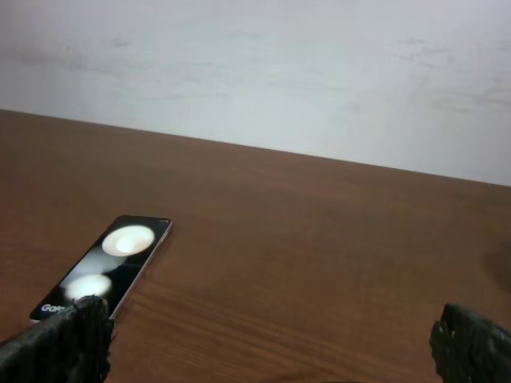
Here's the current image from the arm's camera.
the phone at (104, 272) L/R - left
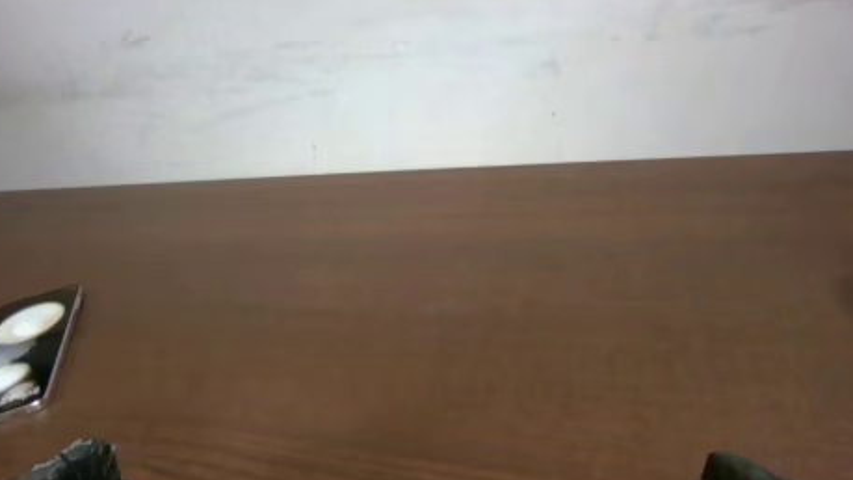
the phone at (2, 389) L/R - left
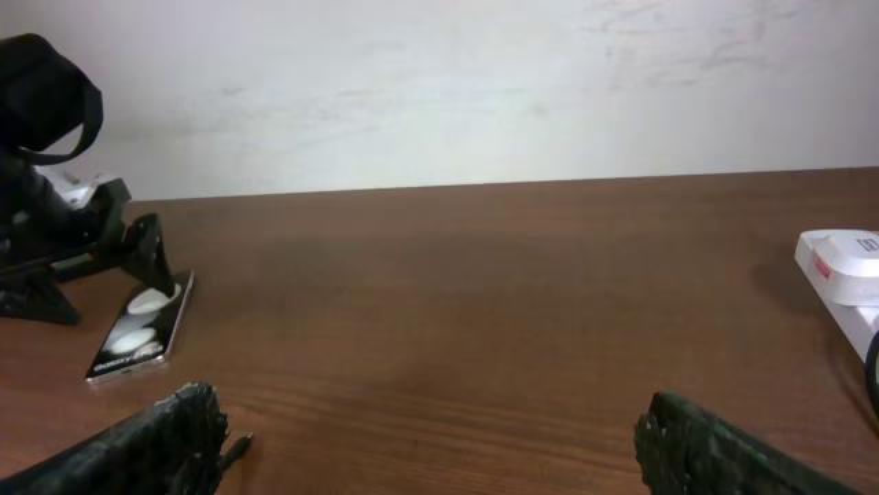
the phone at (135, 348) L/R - left
